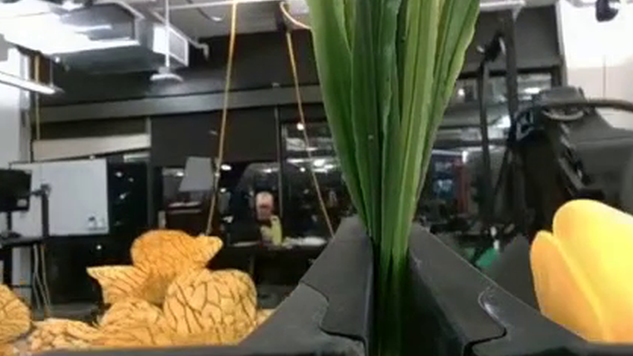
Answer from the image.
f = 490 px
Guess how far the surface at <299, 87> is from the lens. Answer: 4904 millimeters
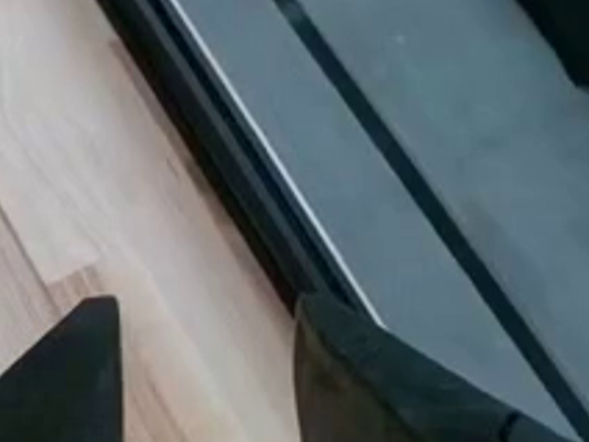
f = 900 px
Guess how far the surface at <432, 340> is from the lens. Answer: 1773 millimeters
